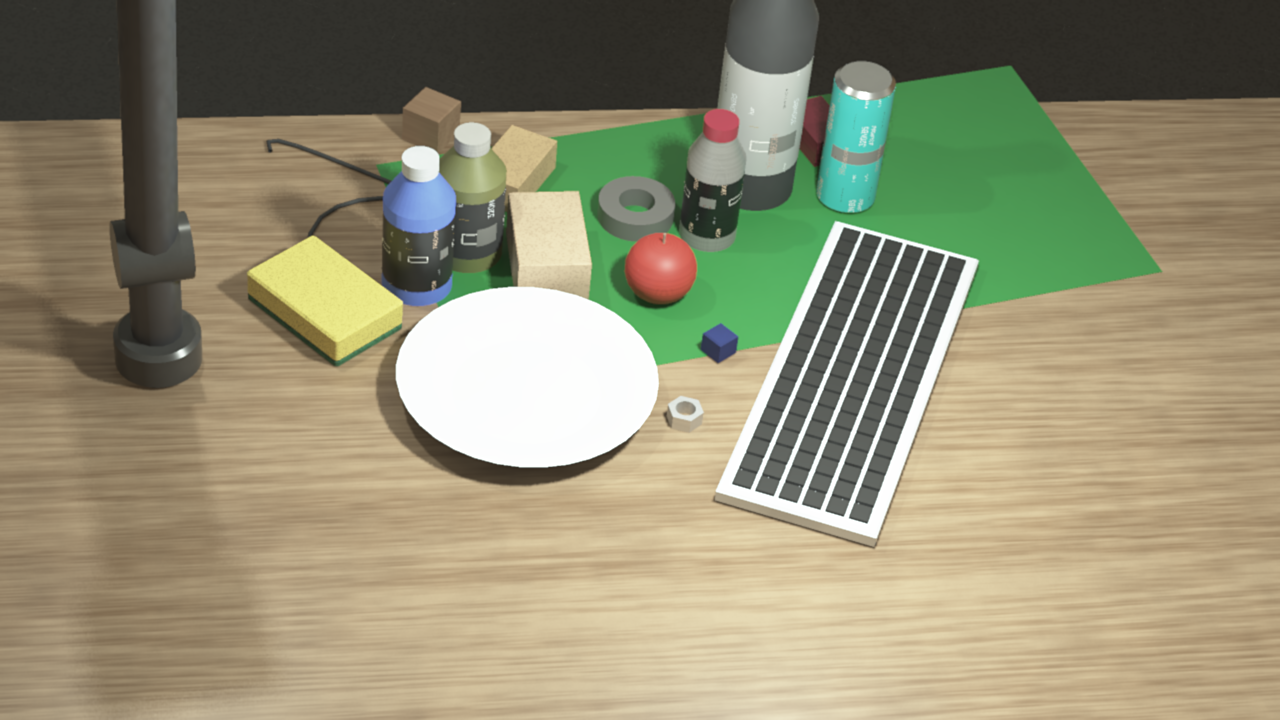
Input: What is the distance between the camera and the plate at <527, 377> (centimeters)?
Output: About 215 centimetres
Input: Please compute the straight-line distance between the plate at <527, 377> and the bottle at <475, 198>. Report lengths in centimeters.
Output: About 16 centimetres
Input: So how far is the point at <845, 397> from the point at <466, 428> (centimeters)?
Output: About 31 centimetres
Input: Please report the distance between the lens and the keyboard at <849, 384>. Report lengths in centimeters.
Output: About 215 centimetres
Input: How far is the bottle at <475, 198> from me, looking through this camera (centimeters)?
Output: About 219 centimetres
Input: camera to the point at <845, 397> distance pls
Report lengths in centimeters.
Output: About 214 centimetres
Input: Estimate how far from the lens the point at <261, 220> is. Report lengths in centimeters.
Output: About 227 centimetres
Input: distance camera the point at <466, 428>
Report lengths in centimeters.
Output: About 209 centimetres
